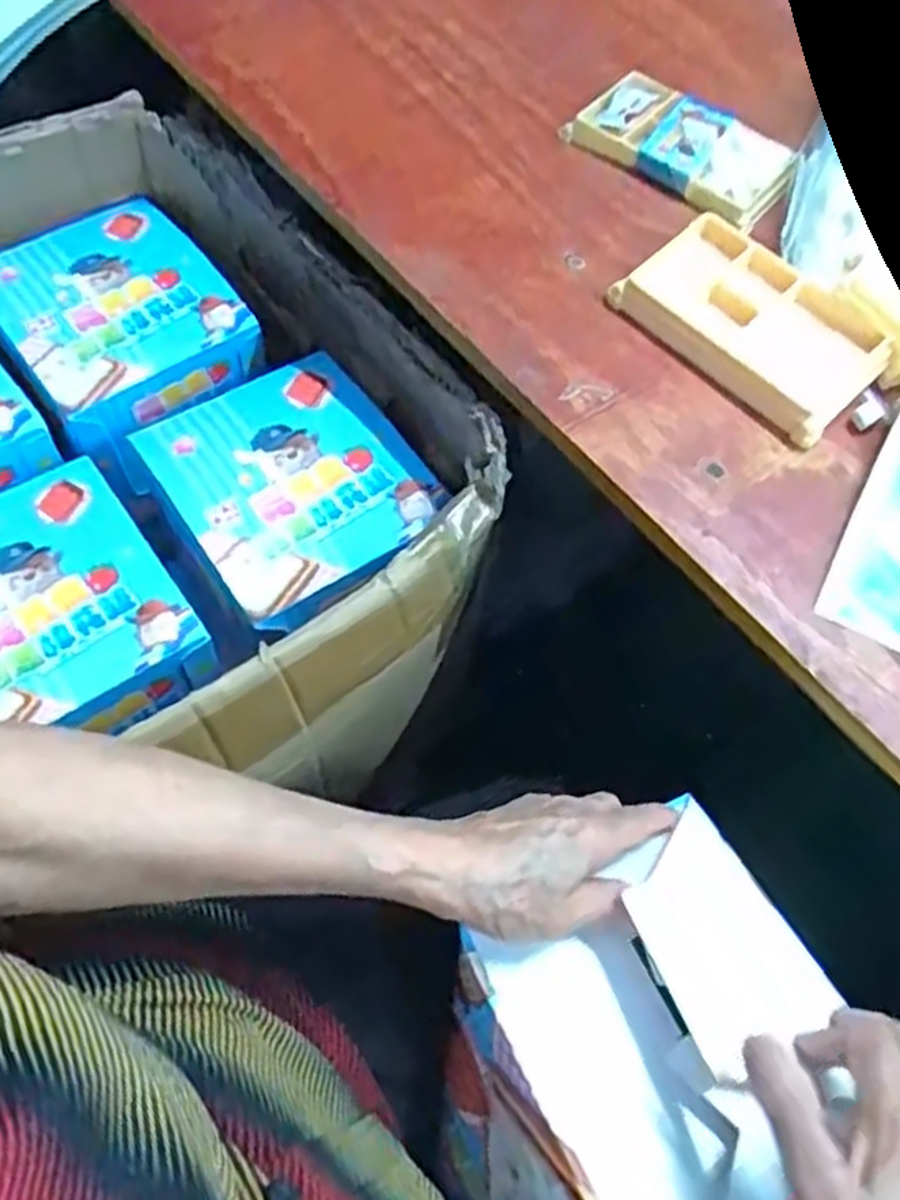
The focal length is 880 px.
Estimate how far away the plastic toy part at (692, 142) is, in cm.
55.6
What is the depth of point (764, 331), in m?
0.47
